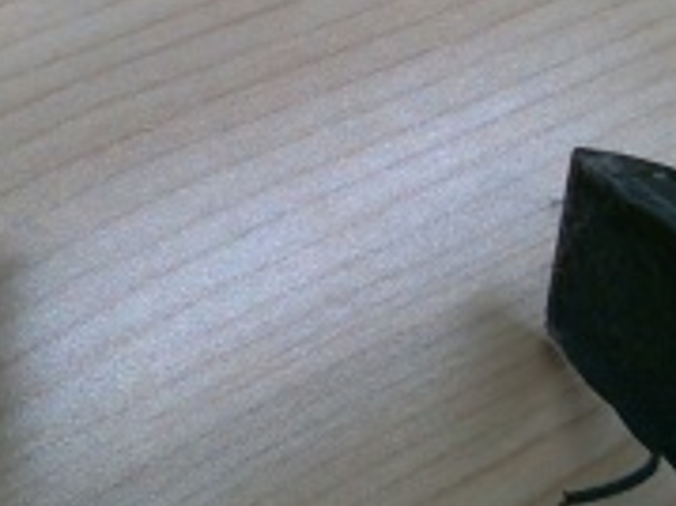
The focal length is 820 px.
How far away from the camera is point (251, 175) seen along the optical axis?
0.375ft

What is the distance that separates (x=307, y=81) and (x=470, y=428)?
0.176 ft

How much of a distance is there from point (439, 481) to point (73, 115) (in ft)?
0.224

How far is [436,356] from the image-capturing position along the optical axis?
4.30 inches

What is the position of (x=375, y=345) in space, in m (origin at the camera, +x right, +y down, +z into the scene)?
(0.004, 0.012, 0.108)

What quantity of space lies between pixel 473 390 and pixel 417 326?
0.010 metres

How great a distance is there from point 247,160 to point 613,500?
62mm

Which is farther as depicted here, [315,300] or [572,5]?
[572,5]

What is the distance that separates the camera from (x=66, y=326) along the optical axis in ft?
0.329

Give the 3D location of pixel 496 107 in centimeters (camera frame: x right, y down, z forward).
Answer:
(2.3, -2.2, 12.7)

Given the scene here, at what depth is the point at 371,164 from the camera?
0.119 m

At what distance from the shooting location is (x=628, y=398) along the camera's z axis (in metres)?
0.087

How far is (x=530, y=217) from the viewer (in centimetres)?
12.1

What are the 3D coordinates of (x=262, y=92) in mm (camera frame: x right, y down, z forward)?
(-11, -24, 120)

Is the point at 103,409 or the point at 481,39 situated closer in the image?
the point at 103,409

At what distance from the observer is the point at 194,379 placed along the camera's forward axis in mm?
101

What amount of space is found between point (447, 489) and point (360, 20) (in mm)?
70

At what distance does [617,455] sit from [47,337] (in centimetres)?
7.1

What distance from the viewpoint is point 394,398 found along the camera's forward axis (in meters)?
0.106

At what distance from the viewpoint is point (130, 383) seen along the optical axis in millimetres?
99
